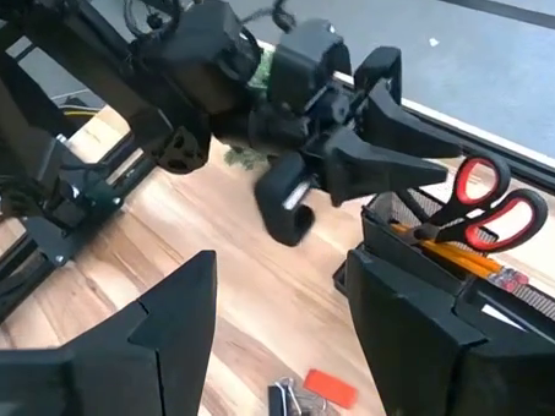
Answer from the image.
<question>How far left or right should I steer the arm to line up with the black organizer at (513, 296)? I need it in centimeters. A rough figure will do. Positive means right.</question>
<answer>24</answer>
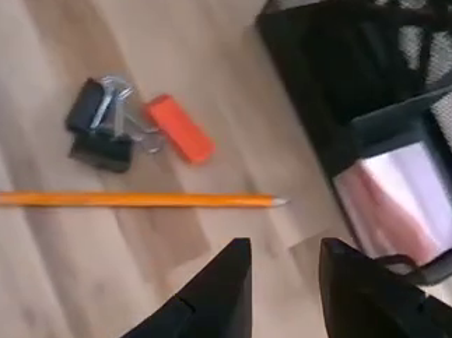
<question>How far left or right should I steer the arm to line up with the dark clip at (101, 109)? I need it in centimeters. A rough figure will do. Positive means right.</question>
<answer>-10</answer>
